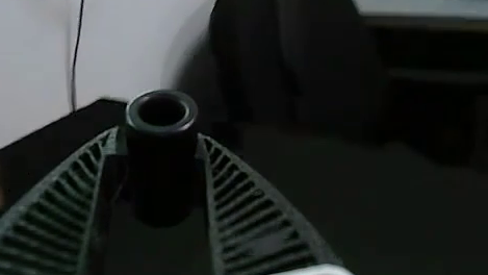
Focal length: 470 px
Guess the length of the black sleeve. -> around 0.038 m
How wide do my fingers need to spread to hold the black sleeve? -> around 0.017 m
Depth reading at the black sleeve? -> around 0.121 m
